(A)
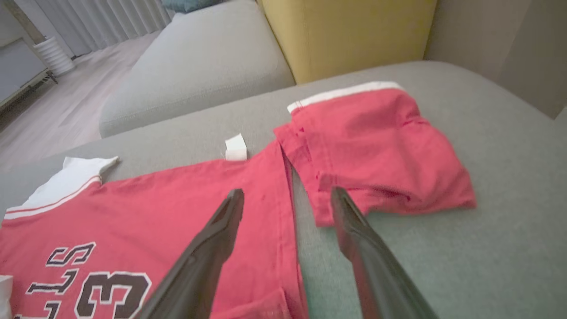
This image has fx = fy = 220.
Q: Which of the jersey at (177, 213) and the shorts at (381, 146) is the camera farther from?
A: The jersey
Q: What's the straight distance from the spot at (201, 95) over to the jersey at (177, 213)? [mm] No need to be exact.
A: Roughly 409 millimeters
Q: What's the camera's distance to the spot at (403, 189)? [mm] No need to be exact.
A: Roughly 173 millimeters
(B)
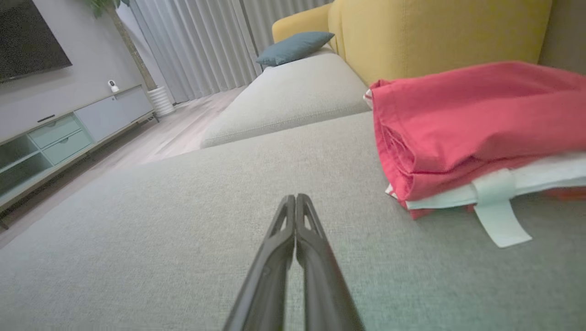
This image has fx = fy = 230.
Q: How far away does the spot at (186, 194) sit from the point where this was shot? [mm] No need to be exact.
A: Roughly 314 millimeters
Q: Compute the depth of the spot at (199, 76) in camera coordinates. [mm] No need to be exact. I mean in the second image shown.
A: Roughly 3661 millimeters
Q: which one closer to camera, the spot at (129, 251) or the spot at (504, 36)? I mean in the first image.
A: The spot at (129, 251)
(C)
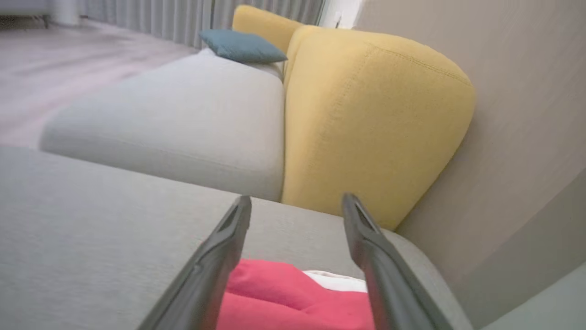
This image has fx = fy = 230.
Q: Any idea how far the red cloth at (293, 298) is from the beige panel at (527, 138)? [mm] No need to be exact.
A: Roughly 453 millimeters
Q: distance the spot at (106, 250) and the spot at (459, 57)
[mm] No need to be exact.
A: Roughly 780 millimeters
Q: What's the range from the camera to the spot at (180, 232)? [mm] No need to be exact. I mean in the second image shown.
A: Roughly 251 millimeters
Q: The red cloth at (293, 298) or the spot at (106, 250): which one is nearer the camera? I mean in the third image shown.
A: The red cloth at (293, 298)
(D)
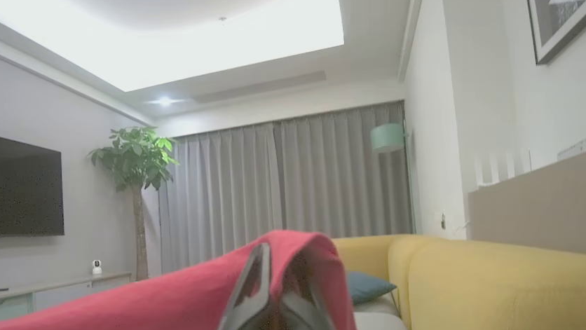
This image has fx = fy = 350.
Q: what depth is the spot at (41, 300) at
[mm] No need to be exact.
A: Roughly 2105 millimeters
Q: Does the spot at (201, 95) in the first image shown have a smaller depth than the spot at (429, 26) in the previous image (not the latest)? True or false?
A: True
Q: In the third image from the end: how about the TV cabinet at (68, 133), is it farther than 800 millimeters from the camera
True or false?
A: True
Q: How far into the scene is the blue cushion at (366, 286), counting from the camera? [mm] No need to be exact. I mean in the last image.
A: Roughly 1749 millimeters
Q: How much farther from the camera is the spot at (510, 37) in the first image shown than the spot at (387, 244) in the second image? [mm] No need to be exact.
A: 161 millimeters
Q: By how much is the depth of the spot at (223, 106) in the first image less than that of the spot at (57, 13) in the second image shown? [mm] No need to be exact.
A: 1735 millimeters
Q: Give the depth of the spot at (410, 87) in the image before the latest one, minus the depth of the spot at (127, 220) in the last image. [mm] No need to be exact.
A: -3227 millimeters
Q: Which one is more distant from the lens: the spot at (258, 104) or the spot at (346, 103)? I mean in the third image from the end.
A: The spot at (258, 104)
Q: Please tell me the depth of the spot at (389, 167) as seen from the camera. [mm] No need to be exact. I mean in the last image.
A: Roughly 3831 millimeters
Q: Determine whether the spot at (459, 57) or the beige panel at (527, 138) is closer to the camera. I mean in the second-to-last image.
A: The beige panel at (527, 138)
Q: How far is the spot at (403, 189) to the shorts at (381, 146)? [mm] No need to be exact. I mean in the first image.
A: Roughly 48 millimeters
